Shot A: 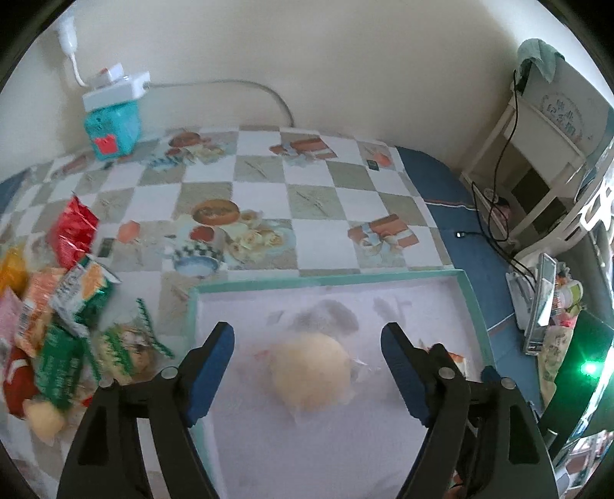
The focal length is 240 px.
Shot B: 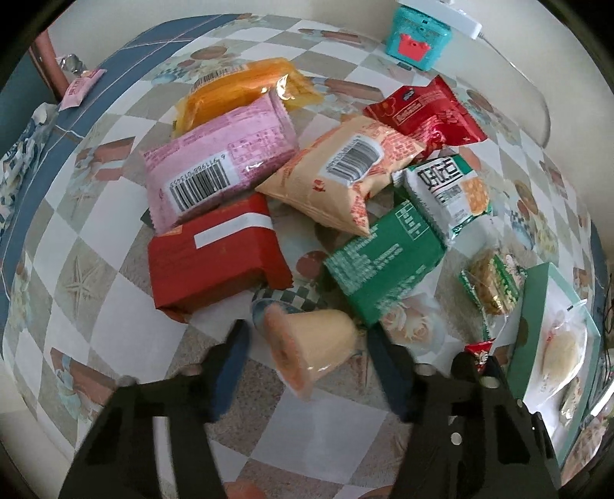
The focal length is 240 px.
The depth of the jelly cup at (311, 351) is ninety millimetres.
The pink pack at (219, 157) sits one hundred nine millimetres from the camera.
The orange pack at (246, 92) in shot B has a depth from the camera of one hundred twenty-four millimetres.
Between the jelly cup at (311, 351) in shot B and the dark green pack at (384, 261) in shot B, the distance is fifty-seven millimetres.
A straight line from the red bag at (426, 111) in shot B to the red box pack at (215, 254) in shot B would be one hundred sixty-nine millimetres long.
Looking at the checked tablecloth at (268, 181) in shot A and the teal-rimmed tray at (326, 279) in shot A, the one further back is the checked tablecloth.
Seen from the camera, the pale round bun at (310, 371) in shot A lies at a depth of one hundred thirty-five millimetres.
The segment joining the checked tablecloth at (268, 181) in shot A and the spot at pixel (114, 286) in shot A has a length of two hundred sixteen millimetres.
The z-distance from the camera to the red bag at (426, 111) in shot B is one hundred twenty-eight millimetres.
